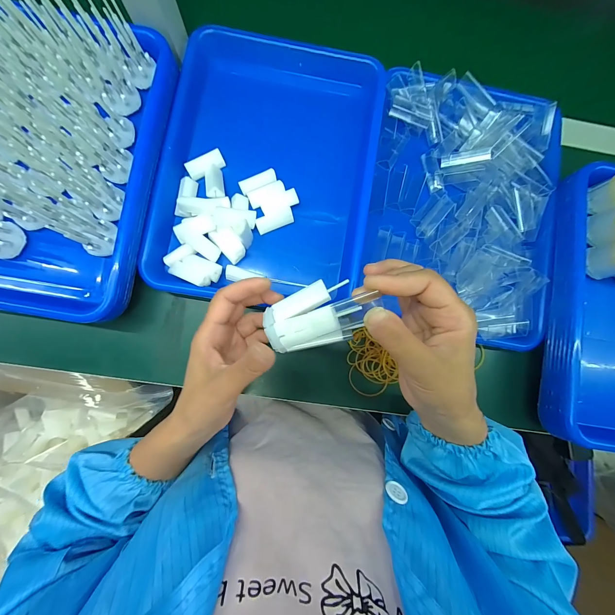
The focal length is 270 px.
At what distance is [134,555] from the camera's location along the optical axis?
0.198m

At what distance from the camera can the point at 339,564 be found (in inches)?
7.27

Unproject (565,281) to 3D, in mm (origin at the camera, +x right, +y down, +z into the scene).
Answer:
(303, -31, 322)

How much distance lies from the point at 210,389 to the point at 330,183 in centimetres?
28.5

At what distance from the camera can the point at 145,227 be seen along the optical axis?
0.309 meters

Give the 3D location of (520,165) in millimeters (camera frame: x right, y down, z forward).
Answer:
(267, -178, 345)

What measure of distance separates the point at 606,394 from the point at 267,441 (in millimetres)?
407

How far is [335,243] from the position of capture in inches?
13.50

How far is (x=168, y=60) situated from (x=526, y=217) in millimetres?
467

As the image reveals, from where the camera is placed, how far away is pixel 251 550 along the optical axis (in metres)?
0.189

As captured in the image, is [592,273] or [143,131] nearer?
[143,131]

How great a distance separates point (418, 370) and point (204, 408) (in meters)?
0.160

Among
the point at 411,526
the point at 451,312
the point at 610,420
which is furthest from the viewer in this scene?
the point at 610,420

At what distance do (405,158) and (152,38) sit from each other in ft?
1.058

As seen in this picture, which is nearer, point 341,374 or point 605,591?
point 341,374

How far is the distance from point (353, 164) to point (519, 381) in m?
0.353

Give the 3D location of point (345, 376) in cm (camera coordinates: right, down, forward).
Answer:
(4.7, 8.5, 34.0)

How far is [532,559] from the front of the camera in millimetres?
247

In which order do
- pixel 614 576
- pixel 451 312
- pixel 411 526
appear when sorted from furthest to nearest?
pixel 614 576 → pixel 411 526 → pixel 451 312

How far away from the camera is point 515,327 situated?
13.27 inches

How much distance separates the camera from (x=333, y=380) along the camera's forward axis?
1.127 ft

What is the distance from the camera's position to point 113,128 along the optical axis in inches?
11.98
